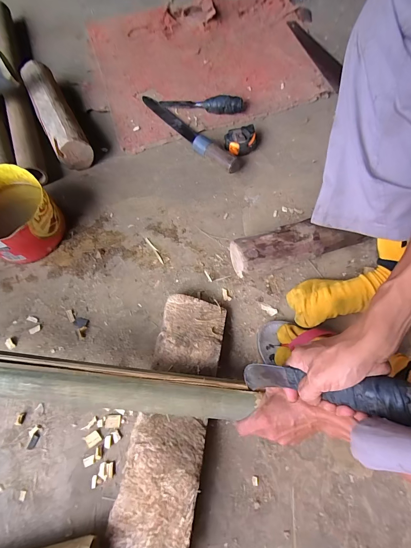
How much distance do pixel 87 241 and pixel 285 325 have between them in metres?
0.401

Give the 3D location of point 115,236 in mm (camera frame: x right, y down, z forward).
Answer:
(-177, -74, 562)

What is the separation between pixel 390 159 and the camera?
14.36 inches

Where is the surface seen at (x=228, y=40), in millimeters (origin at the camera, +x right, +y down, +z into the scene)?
(58, -602, 733)

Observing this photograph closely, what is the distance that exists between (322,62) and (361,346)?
74.7cm

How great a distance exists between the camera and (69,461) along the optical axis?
418mm

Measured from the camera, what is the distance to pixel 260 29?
75.6cm

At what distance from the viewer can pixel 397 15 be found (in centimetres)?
30.7

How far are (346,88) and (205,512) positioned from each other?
616mm

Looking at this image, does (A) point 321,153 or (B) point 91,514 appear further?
(A) point 321,153

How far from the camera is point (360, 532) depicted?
0.394 metres

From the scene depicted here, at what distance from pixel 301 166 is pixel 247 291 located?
30.8 centimetres

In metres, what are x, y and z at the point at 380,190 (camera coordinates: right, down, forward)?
(0.237, -0.113, 0.384)

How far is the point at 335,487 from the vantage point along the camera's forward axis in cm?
41.1

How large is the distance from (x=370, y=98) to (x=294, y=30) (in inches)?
23.27

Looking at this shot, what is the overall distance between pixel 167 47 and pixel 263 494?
3.288 feet

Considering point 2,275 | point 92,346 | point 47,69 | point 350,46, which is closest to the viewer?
point 350,46

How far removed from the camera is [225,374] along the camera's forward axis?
466 mm

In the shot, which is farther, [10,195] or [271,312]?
[10,195]

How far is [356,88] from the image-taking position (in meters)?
0.373

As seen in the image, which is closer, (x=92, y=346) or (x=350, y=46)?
(x=350, y=46)

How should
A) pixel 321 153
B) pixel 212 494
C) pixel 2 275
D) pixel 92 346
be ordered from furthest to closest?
pixel 321 153
pixel 2 275
pixel 92 346
pixel 212 494

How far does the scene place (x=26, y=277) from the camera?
530 millimetres
